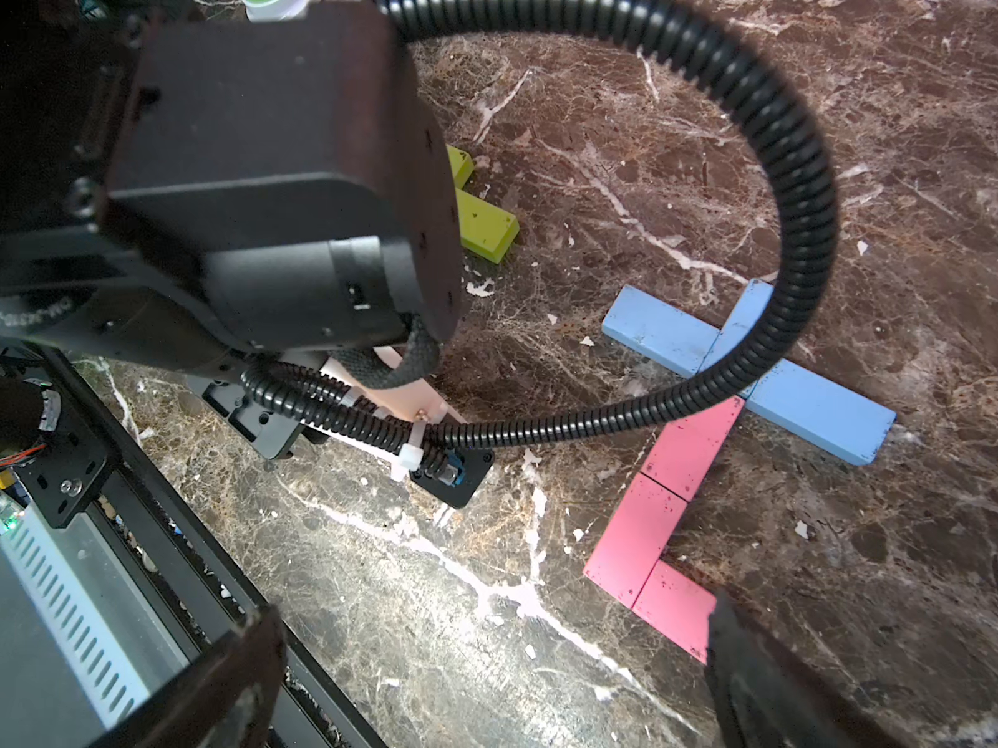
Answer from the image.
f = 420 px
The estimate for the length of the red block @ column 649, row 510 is 5.9 centimetres.
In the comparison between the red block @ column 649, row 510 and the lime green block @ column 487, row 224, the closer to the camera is the red block.
